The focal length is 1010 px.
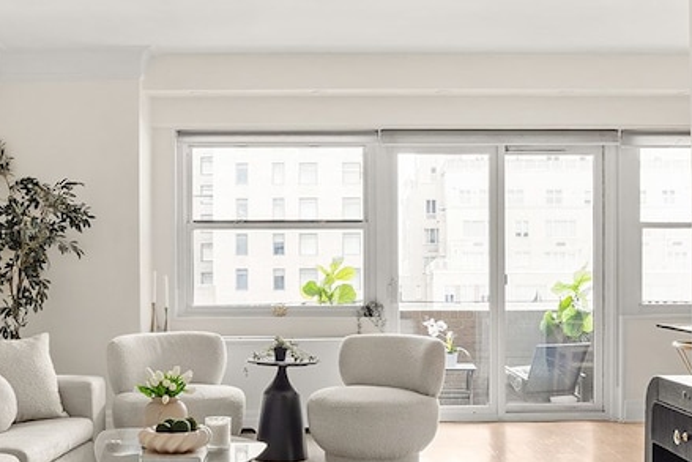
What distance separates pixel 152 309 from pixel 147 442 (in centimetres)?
359

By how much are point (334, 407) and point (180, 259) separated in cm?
262

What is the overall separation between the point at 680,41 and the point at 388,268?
8.56 ft

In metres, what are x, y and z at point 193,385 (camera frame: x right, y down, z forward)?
(-0.91, 0.93, 6.07)

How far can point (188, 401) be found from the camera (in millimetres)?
5675

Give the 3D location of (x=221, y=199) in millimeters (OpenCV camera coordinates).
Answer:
(-932, -228, 7754)

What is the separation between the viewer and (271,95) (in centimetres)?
752

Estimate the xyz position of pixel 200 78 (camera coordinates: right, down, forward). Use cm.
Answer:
(-100, -106, 725)

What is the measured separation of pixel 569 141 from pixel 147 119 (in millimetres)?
3130

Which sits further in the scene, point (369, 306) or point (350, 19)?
point (369, 306)

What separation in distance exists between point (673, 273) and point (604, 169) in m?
0.97

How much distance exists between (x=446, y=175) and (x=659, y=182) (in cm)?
164

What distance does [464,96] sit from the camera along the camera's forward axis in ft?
24.7

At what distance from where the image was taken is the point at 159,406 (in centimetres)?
431

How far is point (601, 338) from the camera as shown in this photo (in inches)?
302

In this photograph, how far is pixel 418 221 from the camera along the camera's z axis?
304 inches

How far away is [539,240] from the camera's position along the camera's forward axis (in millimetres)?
7725

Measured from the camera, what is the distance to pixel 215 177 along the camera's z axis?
7.77 meters

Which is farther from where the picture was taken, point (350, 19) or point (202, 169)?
point (202, 169)

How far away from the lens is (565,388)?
770 cm
